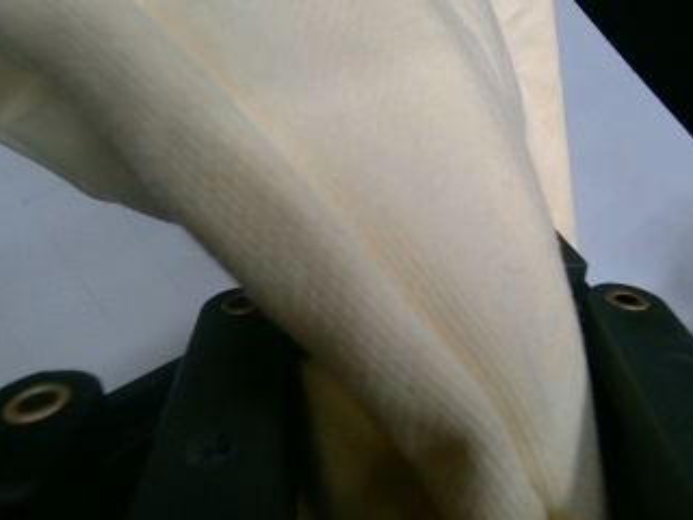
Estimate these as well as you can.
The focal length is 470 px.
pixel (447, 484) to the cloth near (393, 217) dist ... 4 cm
